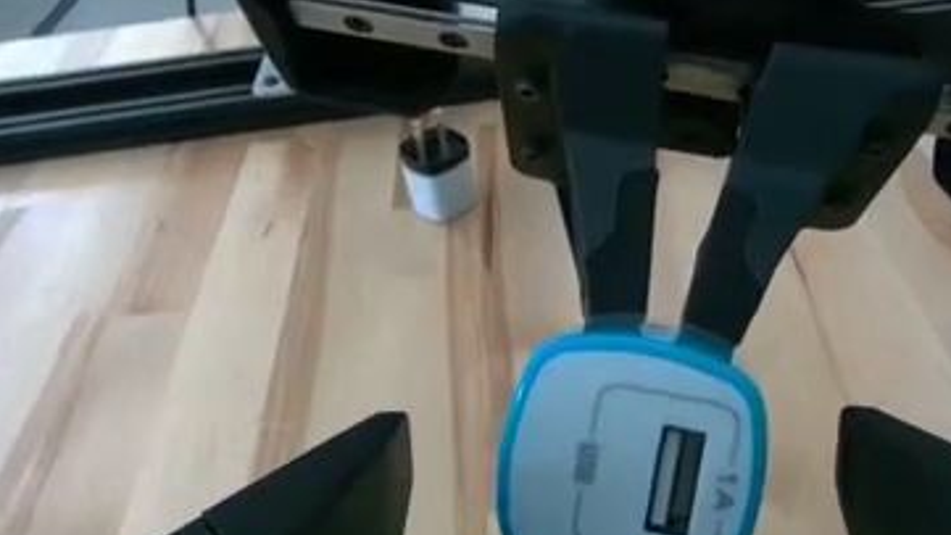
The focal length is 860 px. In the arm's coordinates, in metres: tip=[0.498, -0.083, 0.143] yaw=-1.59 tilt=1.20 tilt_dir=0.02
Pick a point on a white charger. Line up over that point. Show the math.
White charger: pixel (633, 441)
Where the gripper would land: (629, 441)
Error right in the picture ≈ 0.000 m
Error up in the picture ≈ -0.011 m
Picture right, in the arm's axes = (cos(yaw), sin(yaw)) = (cos(-1.59), sin(-1.59)) = (-0.019, -1.000)
Picture up, in the arm's axes = (-sin(yaw), cos(yaw)) = (1.000, -0.019)
Move = error right * picture right + error up * picture up = 0.000 * (-0.019, -1.000) + (-0.011) * (1.000, -0.019) = (-0.011, 0.000) m
New position = tip + move = (0.498, -0.083) + (-0.011, 0.000) = (0.487, -0.083) m
Distance to move = sqrt((-0.011)^2 + 0.000^2) = 0.011 m
Lined up before the move (within 0.02 m)? 0.011 < 0.02, so yes
